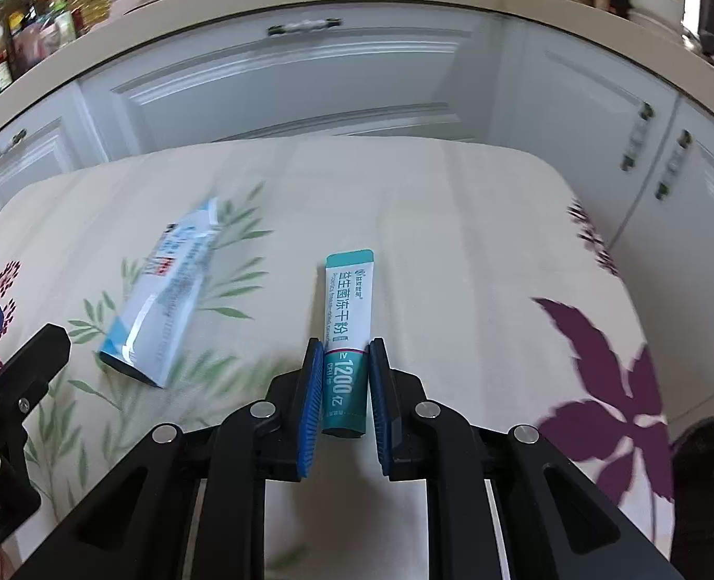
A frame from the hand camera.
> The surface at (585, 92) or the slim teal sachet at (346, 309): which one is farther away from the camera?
the surface at (585, 92)
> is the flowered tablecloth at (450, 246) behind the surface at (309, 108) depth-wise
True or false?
false
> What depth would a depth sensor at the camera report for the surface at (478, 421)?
~4.5 inches
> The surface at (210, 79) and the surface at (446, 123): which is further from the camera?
the surface at (446, 123)
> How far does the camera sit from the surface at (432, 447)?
~2.7 inches
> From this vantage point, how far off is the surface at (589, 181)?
~17.2 inches
